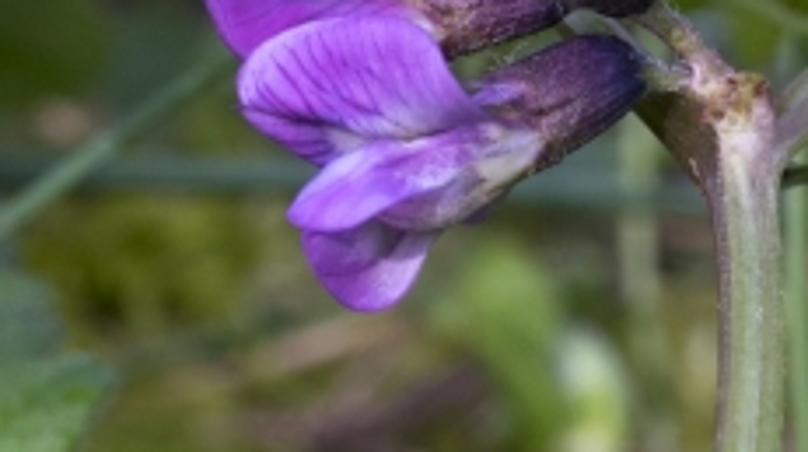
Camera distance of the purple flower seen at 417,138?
12.6 cm
